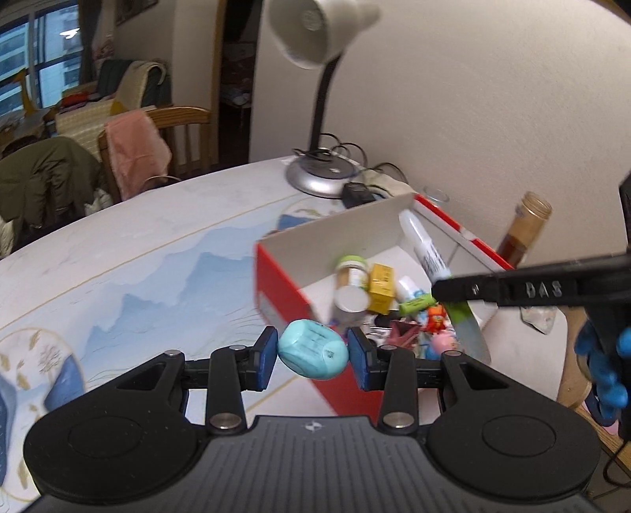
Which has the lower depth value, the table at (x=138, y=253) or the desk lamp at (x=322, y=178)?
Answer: The table is closer.
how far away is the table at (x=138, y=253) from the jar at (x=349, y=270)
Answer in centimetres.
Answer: About 32.8 centimetres.
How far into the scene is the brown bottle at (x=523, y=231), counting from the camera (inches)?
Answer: I'd estimate 15.8 inches.
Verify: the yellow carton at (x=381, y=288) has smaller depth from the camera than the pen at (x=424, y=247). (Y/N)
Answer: N.
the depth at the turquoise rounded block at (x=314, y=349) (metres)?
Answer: Close to 0.133 metres.
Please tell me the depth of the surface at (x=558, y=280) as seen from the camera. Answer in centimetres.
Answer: The surface at (x=558, y=280) sits about 10.0 centimetres away.
